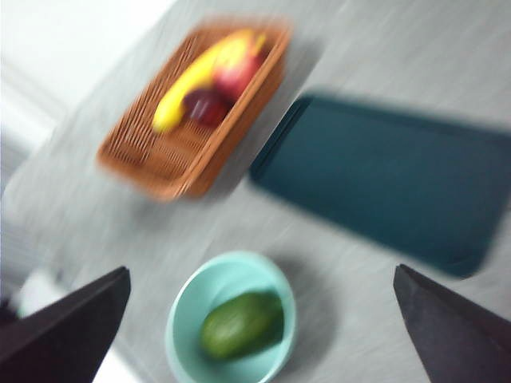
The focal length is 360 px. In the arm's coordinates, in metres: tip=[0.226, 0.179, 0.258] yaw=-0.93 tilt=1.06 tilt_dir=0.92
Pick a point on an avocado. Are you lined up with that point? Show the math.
Avocado: at (245, 325)
Spot straight below the gripper: (385, 379)
Gap right in the picture: about -0.099 m
Gap up in the picture: about 0.039 m
Picture right, in the arm's axes = (cos(yaw), sin(yaw)) = (cos(-0.93), sin(-0.93)) = (0.598, -0.802)
Picture up, in the arm's axes = (-sin(yaw), cos(yaw)) = (0.802, 0.598)
Move = gap right * picture right + gap up * picture up = -0.099 * (0.598, -0.802) + 0.039 * (0.802, 0.598) = (-0.028, 0.103) m
Target = tip + move = (0.226, 0.179) + (-0.028, 0.103) = (0.198, 0.282) m
Length of the move = sqrt((-0.028)^2 + 0.103^2) = 0.107 m
Lined up (within 0.02 m)? 0.107 >= 0.02, so no
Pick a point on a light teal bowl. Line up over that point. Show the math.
Light teal bowl: at (235, 273)
Spot straight below the gripper: (385, 379)
Gap right in the picture: about -0.119 m
Gap up in the picture: about 0.094 m
Picture right, in the arm's axes = (cos(yaw), sin(yaw)) = (cos(-0.93), sin(-0.93)) = (0.598, -0.802)
Picture up, in the arm's axes = (-sin(yaw), cos(yaw)) = (0.802, 0.598)
Move = gap right * picture right + gap up * picture up = -0.119 * (0.598, -0.802) + 0.094 * (0.802, 0.598) = (0.004, 0.152) m
Target = tip + move = (0.226, 0.179) + (0.004, 0.152) = (0.230, 0.331) m
Length of the move = sqrt(0.004^2 + 0.152^2) = 0.152 m
Lined up to begin with (within 0.02 m)? 0.152 >= 0.02, so no
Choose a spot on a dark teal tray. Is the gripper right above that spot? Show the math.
Dark teal tray: at (417, 183)
Spot straight below the gripper: (385, 379)
Gap right in the picture: about 0.065 m
Gap up in the picture: about 0.171 m
Picture right, in the arm's axes = (cos(yaw), sin(yaw)) = (cos(-0.93), sin(-0.93)) = (0.598, -0.802)
Picture up, in the arm's axes = (-sin(yaw), cos(yaw)) = (0.802, 0.598)
Move = gap right * picture right + gap up * picture up = 0.065 * (0.598, -0.802) + 0.171 * (0.802, 0.598) = (0.176, 0.050) m
Target = tip + move = (0.226, 0.179) + (0.176, 0.050) = (0.402, 0.229) m
Length of the move = sqrt(0.176^2 + 0.050^2) = 0.183 m
Lined up (within 0.02 m)? 0.183 >= 0.02, so no
